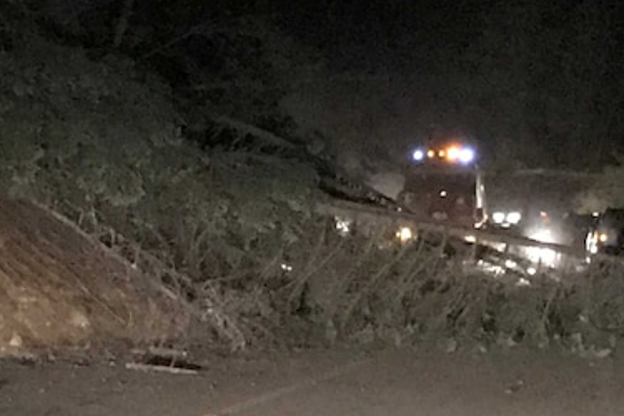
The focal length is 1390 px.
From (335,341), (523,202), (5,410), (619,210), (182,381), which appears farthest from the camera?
(523,202)

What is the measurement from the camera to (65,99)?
52.8 feet

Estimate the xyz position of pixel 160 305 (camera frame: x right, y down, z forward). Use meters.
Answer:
(-1.76, 1.13, 16.13)

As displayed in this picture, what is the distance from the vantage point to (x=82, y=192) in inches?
646

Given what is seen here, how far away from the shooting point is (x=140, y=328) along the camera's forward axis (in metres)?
15.7

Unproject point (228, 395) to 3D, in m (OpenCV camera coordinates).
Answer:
(-0.72, 1.61, 12.04)

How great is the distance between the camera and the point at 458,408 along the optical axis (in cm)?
1192

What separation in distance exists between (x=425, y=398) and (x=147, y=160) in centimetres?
577

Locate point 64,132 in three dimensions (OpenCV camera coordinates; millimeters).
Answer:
(-2892, -879, 16034)

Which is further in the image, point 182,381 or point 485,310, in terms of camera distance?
point 485,310

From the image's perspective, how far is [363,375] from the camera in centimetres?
1407

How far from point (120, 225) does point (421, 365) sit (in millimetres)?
4078

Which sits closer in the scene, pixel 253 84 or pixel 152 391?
pixel 152 391

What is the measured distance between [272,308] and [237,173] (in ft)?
6.21

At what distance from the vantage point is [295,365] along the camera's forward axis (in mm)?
14773

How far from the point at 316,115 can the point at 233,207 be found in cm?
542

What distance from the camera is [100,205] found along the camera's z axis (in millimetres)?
16623

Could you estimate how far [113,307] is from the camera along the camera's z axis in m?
15.6

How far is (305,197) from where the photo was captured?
60.8 feet

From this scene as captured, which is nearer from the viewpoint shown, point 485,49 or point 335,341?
point 335,341

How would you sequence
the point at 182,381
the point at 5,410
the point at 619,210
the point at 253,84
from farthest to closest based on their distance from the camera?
the point at 619,210 → the point at 253,84 → the point at 182,381 → the point at 5,410

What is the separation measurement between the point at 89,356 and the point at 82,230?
2653 millimetres

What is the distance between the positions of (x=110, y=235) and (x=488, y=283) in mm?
5174
